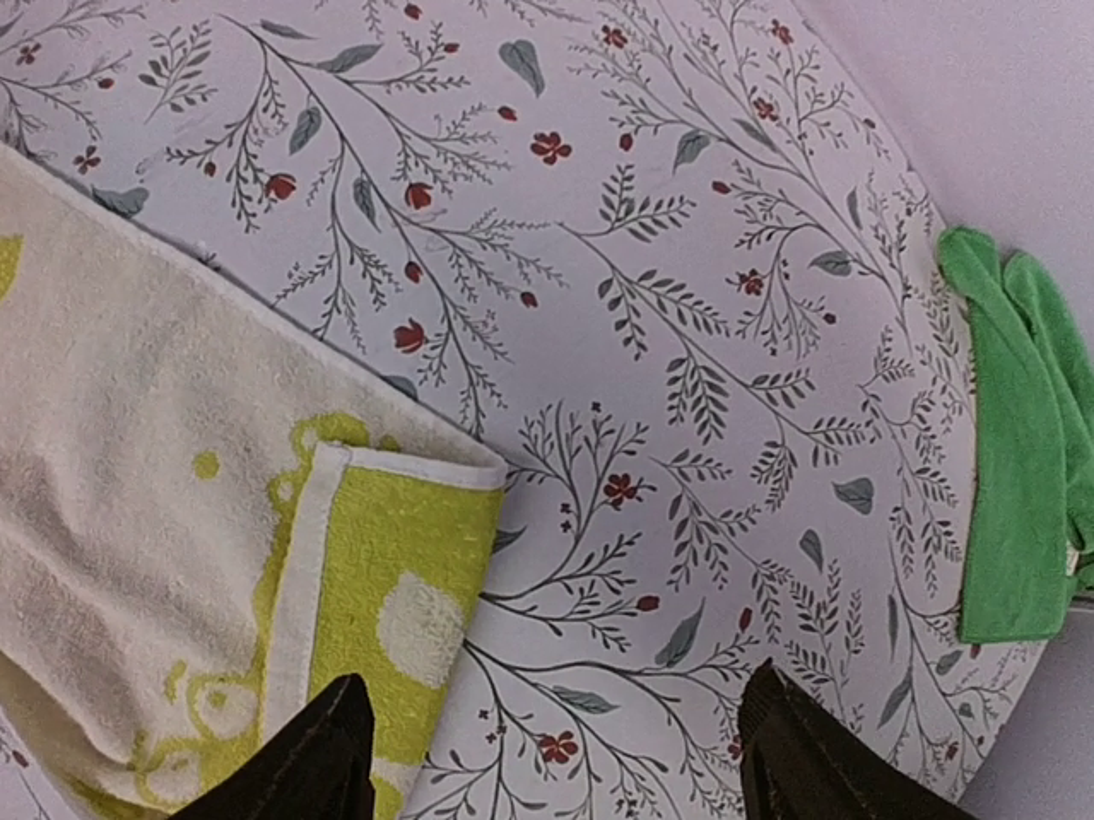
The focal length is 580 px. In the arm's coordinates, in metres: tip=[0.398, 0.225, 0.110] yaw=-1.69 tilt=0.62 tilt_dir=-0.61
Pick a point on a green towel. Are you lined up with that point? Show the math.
Green towel: pixel (1035, 380)
Going straight down, the gripper lands at: (466, 596)
Offset right in the picture: about 0.352 m
Offset up in the picture: about 0.079 m
Picture right, in the arm's axes = (cos(yaw), sin(yaw)) = (cos(-1.69), sin(-1.69)) = (-0.119, -0.993)
Picture up, in the arm's axes = (-sin(yaw), cos(yaw)) = (0.993, -0.119)
Move = offset right * picture right + offset up * picture up = 0.352 * (-0.119, -0.993) + 0.079 * (0.993, -0.119) = (0.037, -0.359) m
Target = tip + move = (0.398, 0.225) + (0.037, -0.359) = (0.435, -0.134) m
Distance to move = sqrt(0.037^2 + (-0.359)^2) = 0.361 m
Lined up (within 0.02 m)? 0.361 >= 0.02, so no
